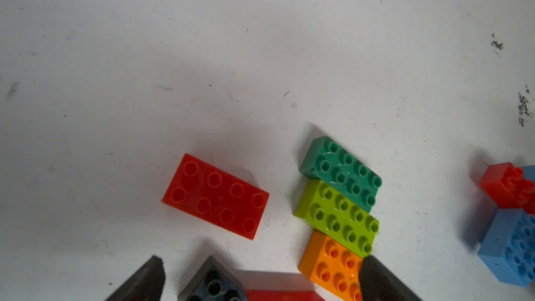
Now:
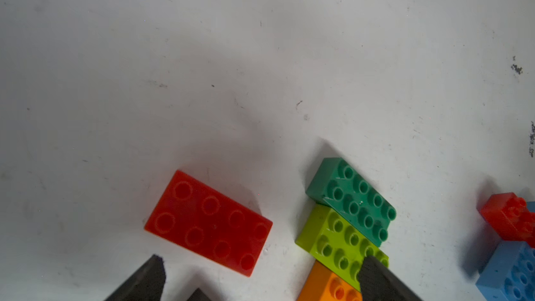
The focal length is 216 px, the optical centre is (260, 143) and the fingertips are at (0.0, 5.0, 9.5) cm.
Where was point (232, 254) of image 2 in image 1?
[235, 219]
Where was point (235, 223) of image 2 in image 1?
[236, 193]
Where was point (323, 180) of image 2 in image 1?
[312, 157]
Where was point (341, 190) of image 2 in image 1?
[327, 163]
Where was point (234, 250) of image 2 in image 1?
[237, 215]
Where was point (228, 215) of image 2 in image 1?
[230, 187]
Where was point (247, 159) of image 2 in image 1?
[244, 144]
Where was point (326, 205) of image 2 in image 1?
[317, 178]
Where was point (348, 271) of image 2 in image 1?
[341, 233]
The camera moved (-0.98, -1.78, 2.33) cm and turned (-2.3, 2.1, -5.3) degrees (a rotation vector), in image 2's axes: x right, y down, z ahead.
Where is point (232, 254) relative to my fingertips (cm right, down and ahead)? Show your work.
Same point in image 1: (235, 219)
Lens distortion: small
Without the rotation = (235, 219) rotated by (2.3, -2.1, 5.3) degrees = (221, 207)
Shift in y = 207 - 254 = -47 px
Pixels from centre = 207 - 143 = 64 px
Depth = (focal length * move down - pixels from centre * move ahead) / shift = (216 * (-1.78) - 64 * 2.33) / (-47) = (-384.48 - 149.12) / (-47) = -533.6 / (-47) = 11.4 cm
Right of the camera: about -1.5 cm
Down from the camera: about 5.4 cm
Offset = (right, down, depth) - fingertips = (-1.5, 5.4, 11.4) - (0.0, 5.0, 9.5) = (-1.5, 0.4, 1.9) cm
If I closed now, would that point be between the fingertips? maybe
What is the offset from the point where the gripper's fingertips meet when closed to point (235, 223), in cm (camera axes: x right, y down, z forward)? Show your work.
Same point in image 1: (236, 193)
Lens distortion: small
Without the rotation = (236, 193) rotated by (2.3, -2.1, 5.3) degrees = (224, 181)
Shift in y = 181 - 223 = -42 px
Pixels from centre = 181 - 143 = 38 px
Depth = (focal length * move down - pixels from centre * move ahead) / shift = (216 * (-1.78) - 38 * 2.33) / (-42) = (-384.48 - 88.54) / (-42) = -473.02 / (-42) = 11.3 cm
Right of the camera: about -1.3 cm
Down from the camera: about 3.9 cm
Offset = (right, down, depth) - fingertips = (-1.3, 3.9, 11.3) - (0.0, 5.0, 9.5) = (-1.3, -1.1, 1.8) cm
If I closed now, would that point be between the fingertips? no
